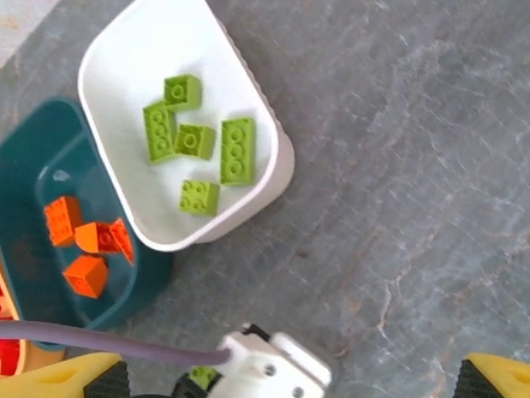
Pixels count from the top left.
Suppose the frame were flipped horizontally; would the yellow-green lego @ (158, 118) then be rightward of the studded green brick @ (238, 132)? Yes
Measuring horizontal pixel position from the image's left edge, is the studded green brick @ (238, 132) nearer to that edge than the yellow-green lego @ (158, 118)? No
